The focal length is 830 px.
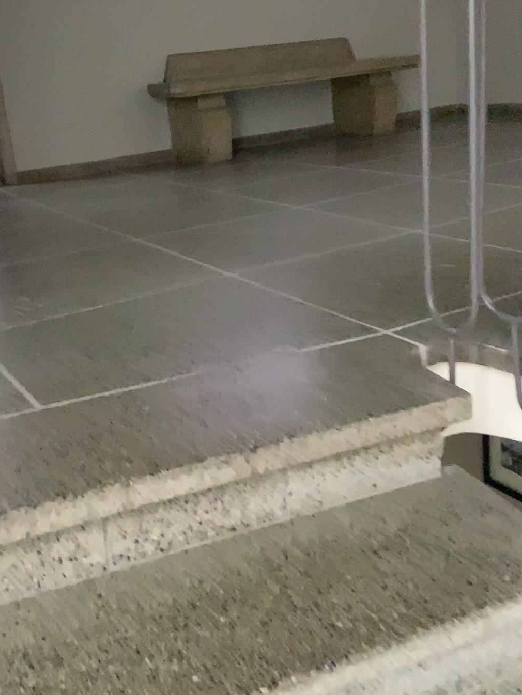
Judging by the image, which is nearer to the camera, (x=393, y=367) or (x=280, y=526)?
(x=280, y=526)

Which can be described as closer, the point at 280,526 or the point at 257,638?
the point at 257,638

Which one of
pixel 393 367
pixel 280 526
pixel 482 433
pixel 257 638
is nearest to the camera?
pixel 257 638

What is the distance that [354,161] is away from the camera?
4.14 meters

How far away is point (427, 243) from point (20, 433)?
1.37 m

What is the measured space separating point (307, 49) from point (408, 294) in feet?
10.7

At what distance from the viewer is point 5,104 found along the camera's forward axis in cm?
440

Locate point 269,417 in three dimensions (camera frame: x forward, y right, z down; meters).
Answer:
(1.43, 0.01, 0.12)

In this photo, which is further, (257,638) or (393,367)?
(393,367)

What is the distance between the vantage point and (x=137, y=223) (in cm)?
315

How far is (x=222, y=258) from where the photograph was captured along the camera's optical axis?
8.22ft

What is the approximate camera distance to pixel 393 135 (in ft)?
16.0

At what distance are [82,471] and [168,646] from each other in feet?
0.97

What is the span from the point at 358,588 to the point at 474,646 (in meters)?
0.18

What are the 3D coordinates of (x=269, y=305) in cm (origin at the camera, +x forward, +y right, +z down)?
(203, 2, -10)

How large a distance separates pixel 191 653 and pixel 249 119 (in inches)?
163

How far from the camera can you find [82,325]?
6.56 ft

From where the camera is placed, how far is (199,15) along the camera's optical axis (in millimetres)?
4841

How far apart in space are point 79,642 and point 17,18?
398cm

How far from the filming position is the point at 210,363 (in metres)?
1.69

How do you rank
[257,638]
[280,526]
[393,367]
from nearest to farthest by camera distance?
1. [257,638]
2. [280,526]
3. [393,367]

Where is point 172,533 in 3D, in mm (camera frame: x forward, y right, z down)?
(1343, -142, 297)

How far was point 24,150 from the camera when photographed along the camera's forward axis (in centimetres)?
452
